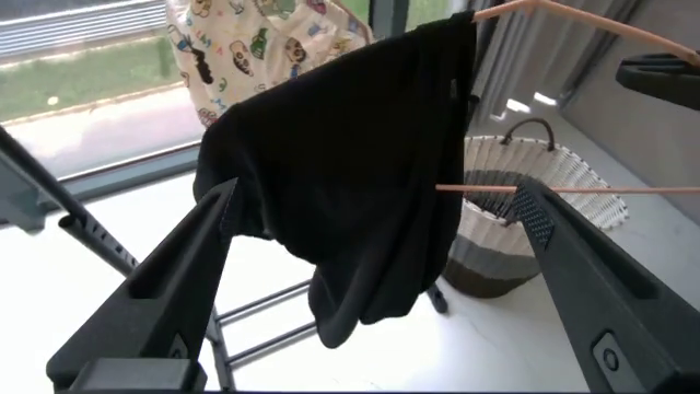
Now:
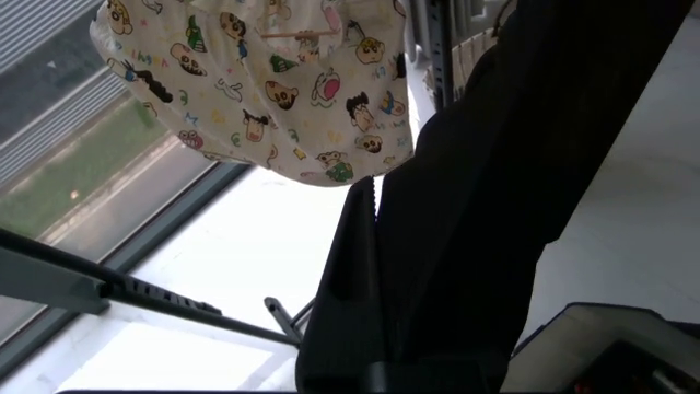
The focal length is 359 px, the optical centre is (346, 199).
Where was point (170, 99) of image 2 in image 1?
[210, 81]
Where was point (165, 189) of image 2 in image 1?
[145, 134]
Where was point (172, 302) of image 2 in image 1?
[118, 254]
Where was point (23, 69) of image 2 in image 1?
out of view
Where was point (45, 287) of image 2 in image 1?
out of view
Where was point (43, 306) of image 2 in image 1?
out of view
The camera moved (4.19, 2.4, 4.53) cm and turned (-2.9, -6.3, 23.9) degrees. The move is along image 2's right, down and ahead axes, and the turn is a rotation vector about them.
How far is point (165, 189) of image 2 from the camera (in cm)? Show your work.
In image 1: (145, 134)
Lens distortion: small
Corrected for the turn = (145, 134) rotated by (2.9, 6.3, -23.9) degrees = (180, 195)
Parallax in x = 180 - 165 = 15 px
Pixels from centre = 180 - 346 = -166 px
Depth = (focal length * move right - pixels from centre * move ahead) / parallax = (359 * 4.19 - (-166) * 4.53) / 15 = (1504.21 - (-751.98)) / 15 = 2256.19 / 15 = 150.4 cm
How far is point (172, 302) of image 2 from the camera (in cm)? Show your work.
In image 1: (118, 254)
Lens distortion: small
Corrected for the turn = (118, 254) rotated by (2.9, 6.3, -23.9) degrees = (206, 307)
Parallax in x = 206 - 172 = 34 px
Pixels from centre = 206 - 346 = -140 px
Depth = (focal length * move right - pixels from centre * move ahead) / parallax = (359 * 4.19 - (-140) * 4.53) / 34 = (1504.21 - (-634.2)) / 34 = 2138.41 / 34 = 62.9 cm
